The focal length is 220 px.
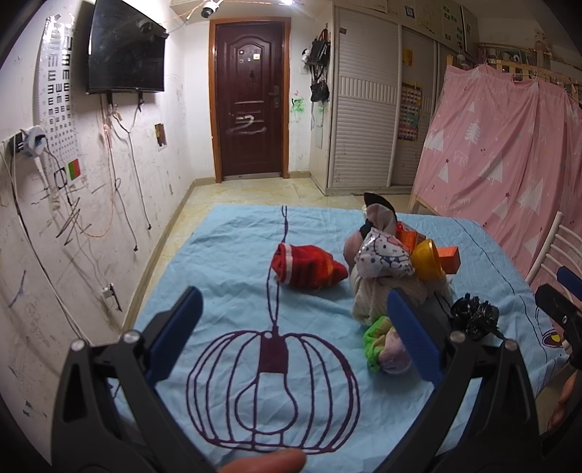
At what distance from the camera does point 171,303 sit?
21.5 cm

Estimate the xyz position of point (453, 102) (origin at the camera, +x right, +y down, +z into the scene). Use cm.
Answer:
(129.1, -103.0, 125.1)

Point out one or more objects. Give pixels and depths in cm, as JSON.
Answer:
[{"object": "red sock", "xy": [305, 269], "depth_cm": 23.6}]

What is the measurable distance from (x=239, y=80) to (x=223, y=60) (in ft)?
1.055

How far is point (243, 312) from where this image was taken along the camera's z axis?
8.50 inches

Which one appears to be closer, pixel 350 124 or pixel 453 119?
pixel 453 119

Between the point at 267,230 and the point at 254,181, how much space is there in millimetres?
2397

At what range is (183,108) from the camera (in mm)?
1987

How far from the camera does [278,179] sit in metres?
2.725

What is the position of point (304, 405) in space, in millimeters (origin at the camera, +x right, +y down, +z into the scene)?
(8, 136, 135)

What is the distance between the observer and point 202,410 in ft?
0.400

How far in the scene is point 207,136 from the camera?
7.573ft

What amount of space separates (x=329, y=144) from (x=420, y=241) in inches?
78.60

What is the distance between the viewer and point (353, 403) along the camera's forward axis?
134 millimetres

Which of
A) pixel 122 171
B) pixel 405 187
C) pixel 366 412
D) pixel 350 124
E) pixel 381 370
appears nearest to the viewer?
pixel 366 412

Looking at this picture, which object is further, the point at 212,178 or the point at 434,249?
the point at 212,178

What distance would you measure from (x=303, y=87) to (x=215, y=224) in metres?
2.451

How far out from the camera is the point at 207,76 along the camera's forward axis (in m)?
1.912
